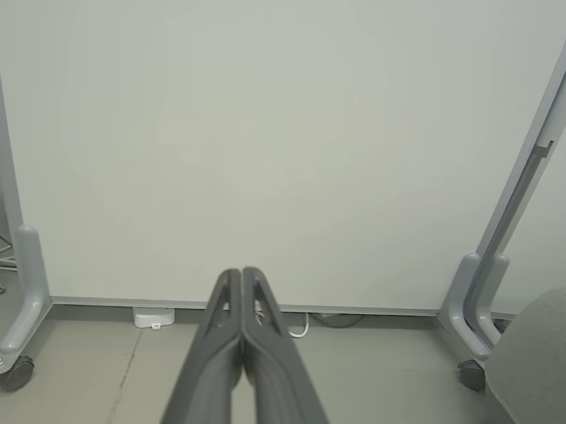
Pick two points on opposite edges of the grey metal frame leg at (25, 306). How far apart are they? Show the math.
Actual size ~ 23.9 cm
Edge pixels: (13, 364), (39, 241)
Apparent size = sqrt((39 - 13)**2 + (364 - 241)**2) = 126 px
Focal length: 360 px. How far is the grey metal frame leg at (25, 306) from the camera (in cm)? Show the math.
Depth = focal length * actual size / apparent size = 360 * 23.9 / 126 = 68.3 cm
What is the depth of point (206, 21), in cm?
56.3
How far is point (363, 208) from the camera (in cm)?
74.2
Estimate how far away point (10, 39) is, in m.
0.551
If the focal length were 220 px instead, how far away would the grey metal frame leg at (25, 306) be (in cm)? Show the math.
Depth = focal length * actual size / apparent size = 220 * 23.9 / 126 = 41.7 cm
